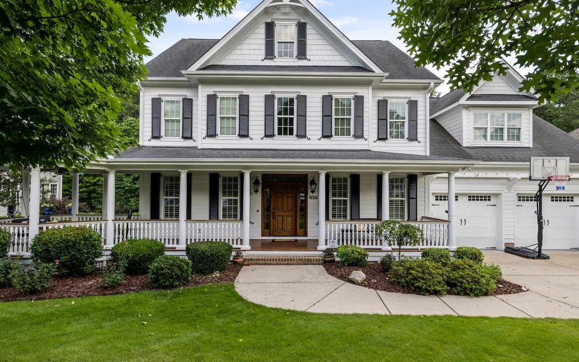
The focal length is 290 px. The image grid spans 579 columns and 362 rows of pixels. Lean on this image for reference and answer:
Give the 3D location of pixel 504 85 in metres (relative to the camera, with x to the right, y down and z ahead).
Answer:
(8.92, -3.95, 12.14)

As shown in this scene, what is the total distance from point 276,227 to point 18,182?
13156 mm

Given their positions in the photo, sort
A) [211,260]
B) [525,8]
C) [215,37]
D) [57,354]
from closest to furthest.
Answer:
1. [525,8]
2. [57,354]
3. [211,260]
4. [215,37]

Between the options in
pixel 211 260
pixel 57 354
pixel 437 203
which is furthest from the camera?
pixel 437 203

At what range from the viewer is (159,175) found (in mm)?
10643

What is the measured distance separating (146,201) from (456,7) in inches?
426

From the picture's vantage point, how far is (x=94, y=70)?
3779 mm

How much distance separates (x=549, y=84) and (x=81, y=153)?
5102 millimetres

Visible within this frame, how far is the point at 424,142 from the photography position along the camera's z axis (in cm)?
1072

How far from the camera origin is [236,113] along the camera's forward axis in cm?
1051

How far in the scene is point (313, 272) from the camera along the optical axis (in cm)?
784

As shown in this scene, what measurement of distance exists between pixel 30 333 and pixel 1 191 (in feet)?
45.4

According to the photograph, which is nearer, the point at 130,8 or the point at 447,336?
the point at 447,336

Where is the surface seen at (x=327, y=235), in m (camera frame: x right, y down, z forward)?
(1.24, 1.78, 9.48)

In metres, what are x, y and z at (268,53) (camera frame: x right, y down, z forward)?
(-0.76, -4.58, 10.64)

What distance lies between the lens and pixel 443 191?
11.5 meters

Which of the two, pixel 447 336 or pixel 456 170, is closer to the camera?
pixel 447 336

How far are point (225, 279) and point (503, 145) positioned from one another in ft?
39.4

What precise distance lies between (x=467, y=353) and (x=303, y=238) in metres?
7.19

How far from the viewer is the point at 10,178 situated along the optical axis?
46.4ft

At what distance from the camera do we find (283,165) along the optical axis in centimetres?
877

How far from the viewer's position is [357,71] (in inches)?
406

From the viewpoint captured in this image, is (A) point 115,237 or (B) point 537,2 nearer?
(B) point 537,2
